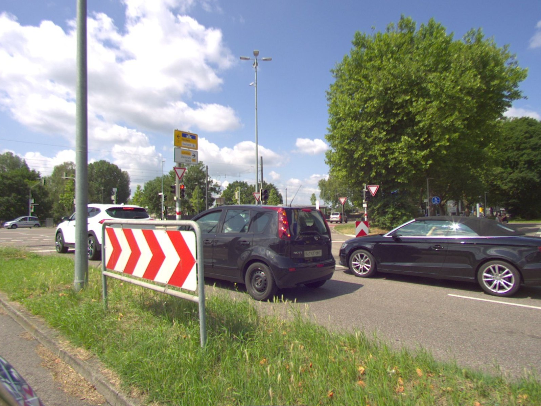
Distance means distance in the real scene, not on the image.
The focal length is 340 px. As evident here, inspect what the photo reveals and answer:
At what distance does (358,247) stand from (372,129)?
827 inches

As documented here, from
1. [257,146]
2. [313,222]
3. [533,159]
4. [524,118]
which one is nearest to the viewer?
[313,222]

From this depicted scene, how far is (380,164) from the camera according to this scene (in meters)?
25.8

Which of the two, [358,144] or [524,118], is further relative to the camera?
[524,118]

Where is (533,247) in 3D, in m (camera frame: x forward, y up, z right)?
(5.76, -0.74, 4.50)

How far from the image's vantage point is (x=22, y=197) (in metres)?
71.4

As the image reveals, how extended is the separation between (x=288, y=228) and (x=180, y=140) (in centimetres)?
1599

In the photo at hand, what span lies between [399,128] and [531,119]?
5099 centimetres

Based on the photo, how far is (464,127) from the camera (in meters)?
22.5

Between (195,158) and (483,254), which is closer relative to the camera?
(483,254)

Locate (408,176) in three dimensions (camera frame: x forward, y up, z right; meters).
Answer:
(28.24, 2.13, 11.60)

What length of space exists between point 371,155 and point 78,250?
21.6m

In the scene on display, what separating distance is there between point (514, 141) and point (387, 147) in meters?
43.5

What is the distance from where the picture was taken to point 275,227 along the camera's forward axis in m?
5.06

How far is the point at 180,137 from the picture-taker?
1970 centimetres

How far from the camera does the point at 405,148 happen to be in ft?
81.1

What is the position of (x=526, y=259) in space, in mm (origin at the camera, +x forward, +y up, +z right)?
(5816, -946, 4422)

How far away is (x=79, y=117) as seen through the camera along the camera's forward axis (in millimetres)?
5536

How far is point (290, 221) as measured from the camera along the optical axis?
5126 mm

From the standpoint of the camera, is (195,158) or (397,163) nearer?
(195,158)

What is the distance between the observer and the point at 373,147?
83.9 feet

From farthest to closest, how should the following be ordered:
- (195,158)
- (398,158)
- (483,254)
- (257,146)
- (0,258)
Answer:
(257,146) > (398,158) > (195,158) > (0,258) > (483,254)

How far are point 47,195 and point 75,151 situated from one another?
85010 millimetres
